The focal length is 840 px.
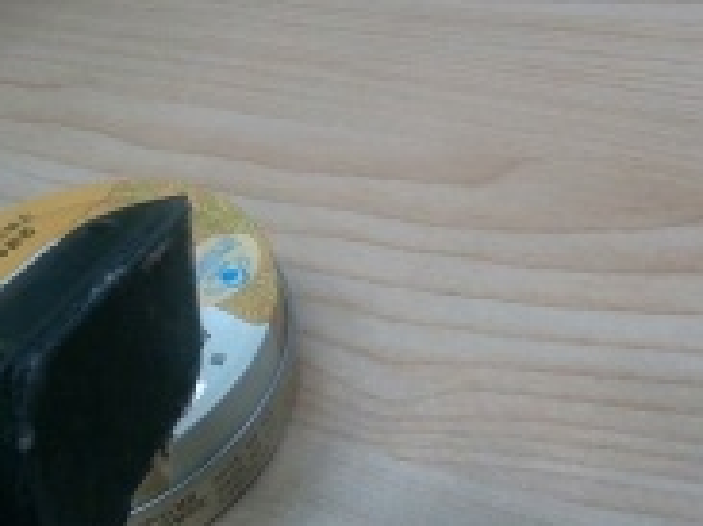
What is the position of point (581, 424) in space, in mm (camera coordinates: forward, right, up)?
(144, 40, -28)

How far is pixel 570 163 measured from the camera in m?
0.194

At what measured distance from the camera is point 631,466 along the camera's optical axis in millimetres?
138

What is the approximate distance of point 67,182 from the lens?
0.685ft

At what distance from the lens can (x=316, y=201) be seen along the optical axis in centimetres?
19.4

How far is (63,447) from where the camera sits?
73mm

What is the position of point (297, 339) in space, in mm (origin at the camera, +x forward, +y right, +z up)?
(165, -10, -15)

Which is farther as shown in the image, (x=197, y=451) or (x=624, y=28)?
(x=624, y=28)

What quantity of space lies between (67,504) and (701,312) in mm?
125

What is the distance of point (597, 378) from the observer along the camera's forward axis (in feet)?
0.494

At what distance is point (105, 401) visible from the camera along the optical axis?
80 mm

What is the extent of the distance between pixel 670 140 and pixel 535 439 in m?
0.093

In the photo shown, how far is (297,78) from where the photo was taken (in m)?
0.232

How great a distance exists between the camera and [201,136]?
8.52 inches

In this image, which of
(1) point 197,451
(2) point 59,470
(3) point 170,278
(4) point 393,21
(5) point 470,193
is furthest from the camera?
(4) point 393,21

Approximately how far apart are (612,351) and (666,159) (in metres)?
0.062

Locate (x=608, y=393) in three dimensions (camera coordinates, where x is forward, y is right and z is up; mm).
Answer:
(148, 47, -24)

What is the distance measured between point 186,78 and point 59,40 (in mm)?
50

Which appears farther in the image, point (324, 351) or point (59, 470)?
point (324, 351)

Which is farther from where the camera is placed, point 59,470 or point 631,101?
point 631,101

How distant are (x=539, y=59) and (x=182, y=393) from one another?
0.166 m

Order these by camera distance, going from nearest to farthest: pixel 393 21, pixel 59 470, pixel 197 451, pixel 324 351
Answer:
pixel 59 470 → pixel 197 451 → pixel 324 351 → pixel 393 21

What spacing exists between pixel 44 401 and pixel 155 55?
0.195 meters
